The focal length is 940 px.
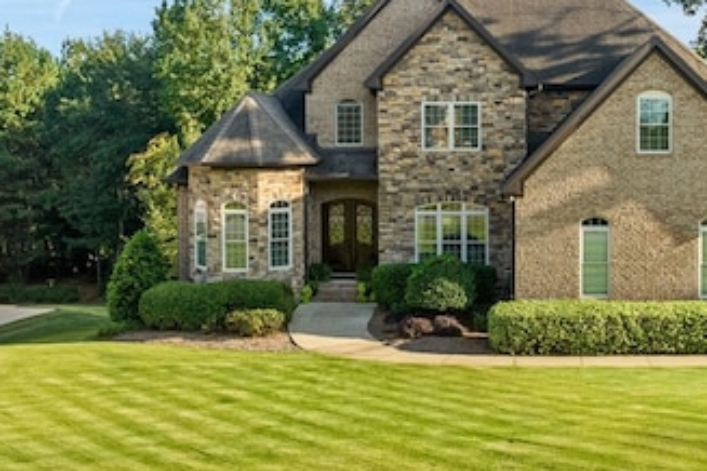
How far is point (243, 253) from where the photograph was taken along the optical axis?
2681 cm

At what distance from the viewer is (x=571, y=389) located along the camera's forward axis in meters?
16.2

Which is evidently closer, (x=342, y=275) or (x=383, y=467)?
(x=383, y=467)

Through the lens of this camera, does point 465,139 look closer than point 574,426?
No

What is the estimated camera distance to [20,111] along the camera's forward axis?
187 ft

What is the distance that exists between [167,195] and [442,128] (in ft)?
56.5

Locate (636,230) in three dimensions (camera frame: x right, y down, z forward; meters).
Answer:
(6.94, -0.12, 22.48)

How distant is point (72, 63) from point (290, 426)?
57.7 meters

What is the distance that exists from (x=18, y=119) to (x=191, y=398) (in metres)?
44.0

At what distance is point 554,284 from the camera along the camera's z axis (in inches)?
895

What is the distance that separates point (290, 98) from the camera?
103ft

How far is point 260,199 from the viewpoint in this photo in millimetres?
26613

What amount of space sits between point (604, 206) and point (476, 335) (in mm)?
4449

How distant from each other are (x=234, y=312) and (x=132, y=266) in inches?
139

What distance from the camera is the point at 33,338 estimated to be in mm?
24715

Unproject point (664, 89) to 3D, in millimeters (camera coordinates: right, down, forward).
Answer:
(7603, -3559, 22141)

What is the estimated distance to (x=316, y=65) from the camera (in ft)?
97.5

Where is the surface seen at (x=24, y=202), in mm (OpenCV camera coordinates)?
(-17789, -1916, 53594)

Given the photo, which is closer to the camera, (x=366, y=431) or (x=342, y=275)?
(x=366, y=431)

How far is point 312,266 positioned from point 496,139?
691 cm

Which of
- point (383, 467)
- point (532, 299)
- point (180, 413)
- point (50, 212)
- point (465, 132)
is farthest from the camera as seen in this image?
point (50, 212)

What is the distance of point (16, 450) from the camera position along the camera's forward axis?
44.7 feet

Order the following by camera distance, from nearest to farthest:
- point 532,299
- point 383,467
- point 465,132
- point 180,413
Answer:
point 383,467 → point 180,413 → point 532,299 → point 465,132
